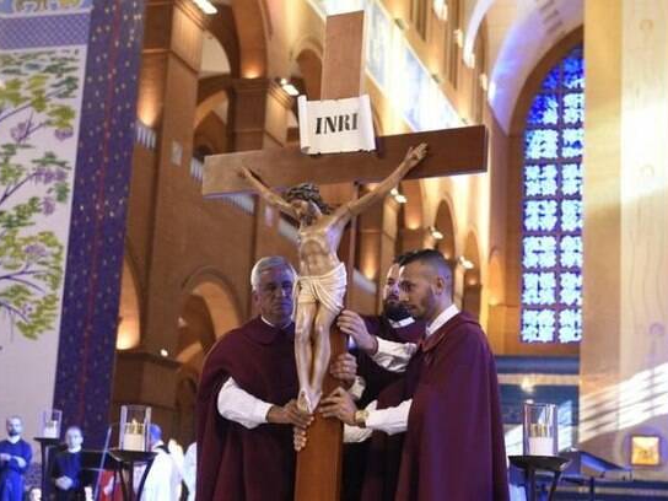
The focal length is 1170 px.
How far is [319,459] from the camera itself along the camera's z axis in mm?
4337

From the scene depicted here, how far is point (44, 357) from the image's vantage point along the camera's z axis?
13.3 metres

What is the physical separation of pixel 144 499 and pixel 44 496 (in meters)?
2.33

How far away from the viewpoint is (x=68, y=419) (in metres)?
13.2

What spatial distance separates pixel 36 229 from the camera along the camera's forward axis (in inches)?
537

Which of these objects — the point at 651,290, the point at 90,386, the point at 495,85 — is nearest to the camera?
the point at 90,386

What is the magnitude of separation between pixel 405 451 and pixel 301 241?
0.92 meters

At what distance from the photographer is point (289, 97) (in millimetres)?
18900

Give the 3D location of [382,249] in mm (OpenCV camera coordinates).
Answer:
(983, -12, 23631)

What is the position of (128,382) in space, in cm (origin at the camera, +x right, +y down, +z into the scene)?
(-262, 168, 1492)

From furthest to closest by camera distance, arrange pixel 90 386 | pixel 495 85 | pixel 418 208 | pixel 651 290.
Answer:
1. pixel 495 85
2. pixel 418 208
3. pixel 651 290
4. pixel 90 386

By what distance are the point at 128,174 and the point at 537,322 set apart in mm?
21531

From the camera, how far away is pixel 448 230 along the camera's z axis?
28.9 meters

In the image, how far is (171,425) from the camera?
621 inches

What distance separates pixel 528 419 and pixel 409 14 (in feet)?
69.6

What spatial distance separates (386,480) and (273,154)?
1508mm

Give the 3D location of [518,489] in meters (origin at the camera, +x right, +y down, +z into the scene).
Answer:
(1.40, 1.81, 8.83)

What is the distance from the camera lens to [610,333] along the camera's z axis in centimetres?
1666

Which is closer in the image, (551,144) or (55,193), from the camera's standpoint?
(55,193)

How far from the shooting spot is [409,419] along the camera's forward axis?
418 centimetres

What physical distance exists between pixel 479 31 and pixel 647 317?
56.5ft

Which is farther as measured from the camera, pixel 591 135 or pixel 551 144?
pixel 551 144

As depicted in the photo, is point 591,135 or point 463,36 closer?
point 591,135
